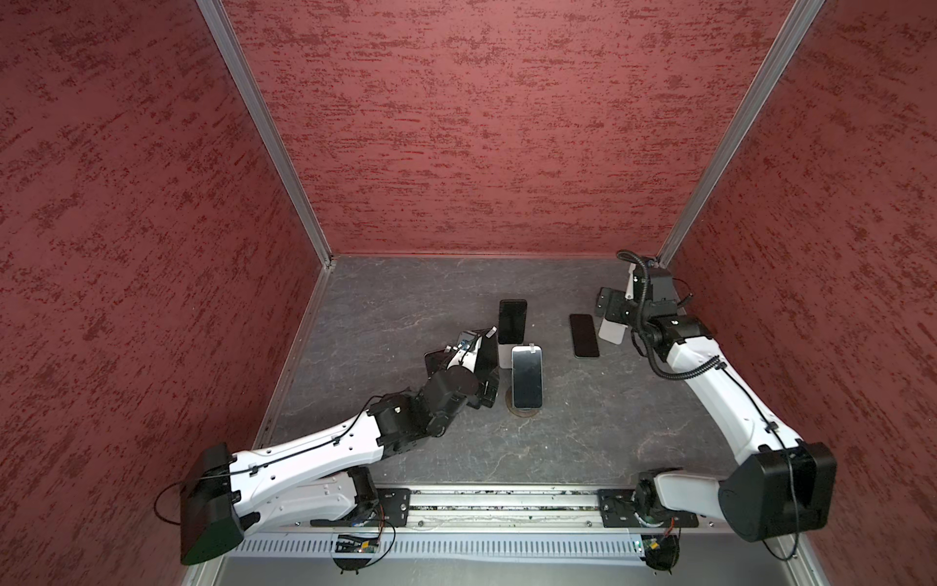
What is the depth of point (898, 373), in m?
0.57
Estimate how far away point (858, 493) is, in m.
0.63
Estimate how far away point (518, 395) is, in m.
0.85
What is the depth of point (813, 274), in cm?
71.5
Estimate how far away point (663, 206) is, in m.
1.11
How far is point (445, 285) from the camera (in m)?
1.15
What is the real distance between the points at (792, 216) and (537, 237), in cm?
64.5
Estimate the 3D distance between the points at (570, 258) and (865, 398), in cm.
77.6
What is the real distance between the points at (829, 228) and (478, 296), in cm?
82.8
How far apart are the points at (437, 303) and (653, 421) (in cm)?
67.3
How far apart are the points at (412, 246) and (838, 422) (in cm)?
115.5
